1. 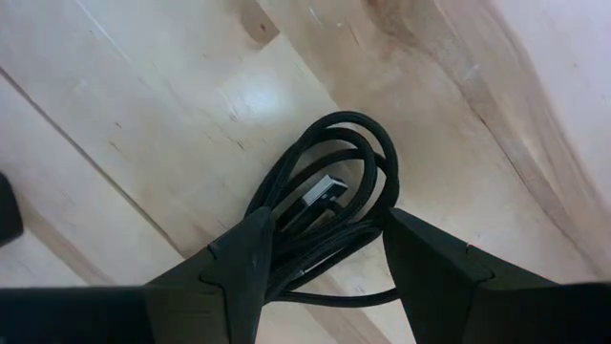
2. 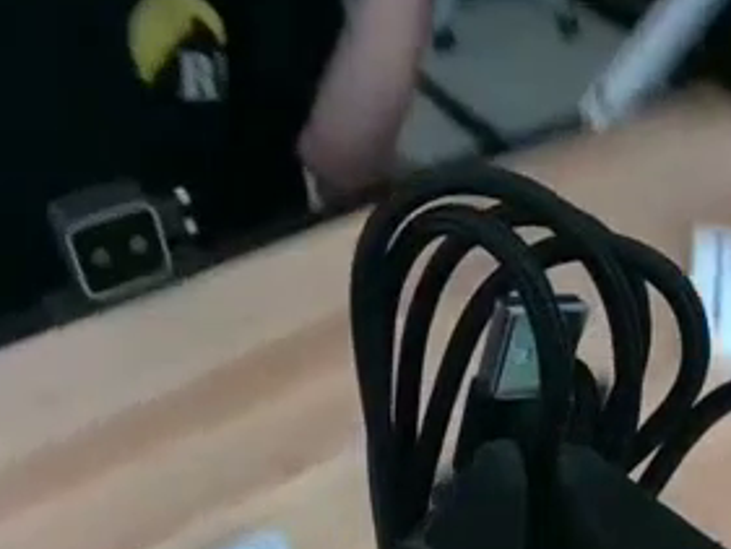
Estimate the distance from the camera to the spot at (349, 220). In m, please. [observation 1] ~0.113 m
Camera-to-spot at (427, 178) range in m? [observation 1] ~0.117 m
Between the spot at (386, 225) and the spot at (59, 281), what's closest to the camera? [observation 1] The spot at (386, 225)
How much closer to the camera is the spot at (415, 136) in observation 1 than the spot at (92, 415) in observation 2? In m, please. 0.284 m
